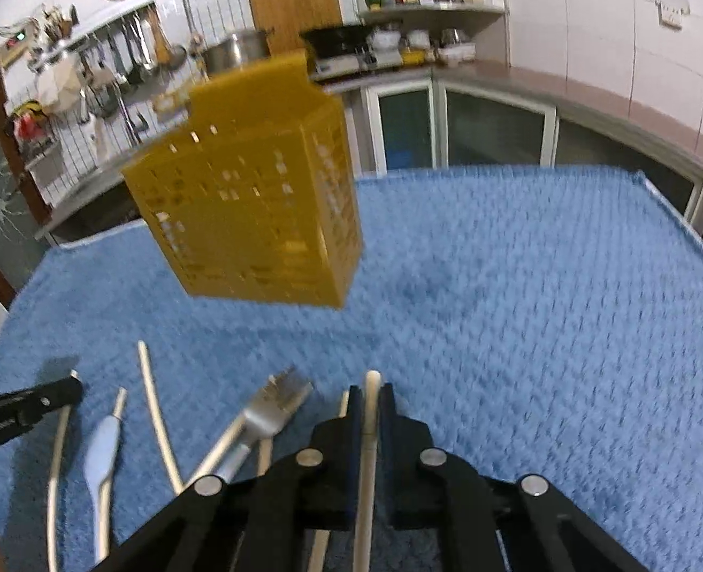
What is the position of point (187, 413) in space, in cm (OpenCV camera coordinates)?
(-10.9, 8.1, 18.5)

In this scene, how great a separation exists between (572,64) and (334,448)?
166.2cm

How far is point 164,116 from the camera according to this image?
3.717ft

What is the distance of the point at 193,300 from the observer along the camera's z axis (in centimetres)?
26.5

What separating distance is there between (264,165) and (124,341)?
0.684 ft

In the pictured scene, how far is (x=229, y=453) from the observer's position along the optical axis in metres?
0.160

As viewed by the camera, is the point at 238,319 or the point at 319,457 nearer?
the point at 319,457

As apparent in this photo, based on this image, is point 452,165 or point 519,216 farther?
point 452,165

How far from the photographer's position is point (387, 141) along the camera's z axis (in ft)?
3.899

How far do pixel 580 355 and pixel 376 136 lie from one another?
115.0 centimetres

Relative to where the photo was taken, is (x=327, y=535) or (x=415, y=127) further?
(x=415, y=127)

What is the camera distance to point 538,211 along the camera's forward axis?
0.940 ft

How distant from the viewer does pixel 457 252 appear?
25.6cm

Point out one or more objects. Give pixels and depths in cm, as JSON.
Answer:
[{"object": "kitchen counter", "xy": [555, 90], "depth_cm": 74.0}]

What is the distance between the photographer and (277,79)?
0.645 ft

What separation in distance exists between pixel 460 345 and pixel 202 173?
0.623ft

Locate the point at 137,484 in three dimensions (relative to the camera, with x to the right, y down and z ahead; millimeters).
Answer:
(-140, 123, 148)

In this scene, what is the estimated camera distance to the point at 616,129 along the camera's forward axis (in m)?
0.572
